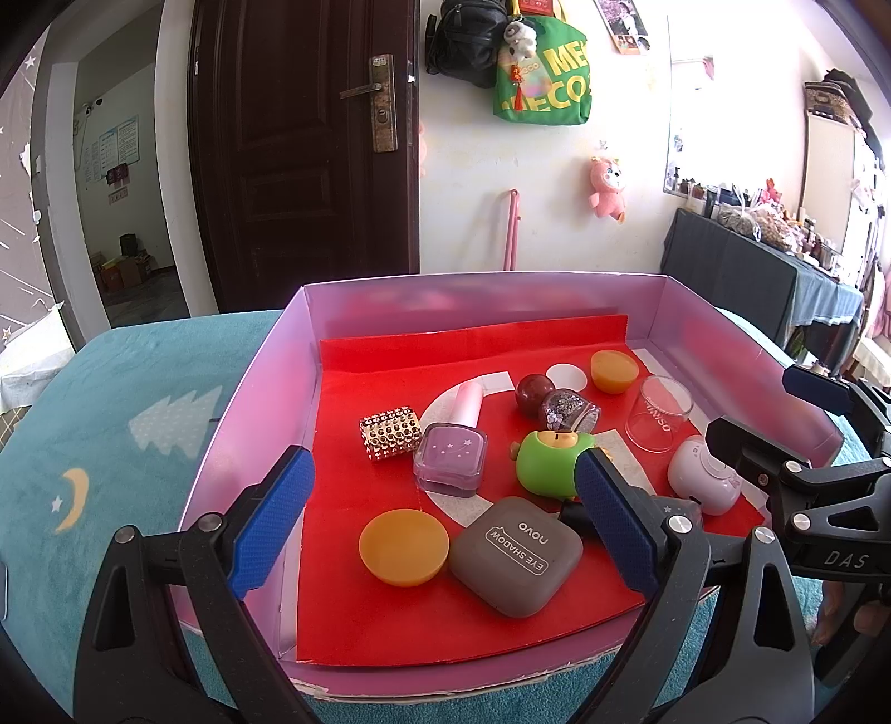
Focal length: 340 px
Q: Is the left half of the image free of the part of the shallow pink box seen at (x=731, y=378)?
A: Yes.
Q: To blur out the part of the shallow pink box seen at (x=731, y=378) for privacy, which half of the image should I blur, left or right?
A: Right.
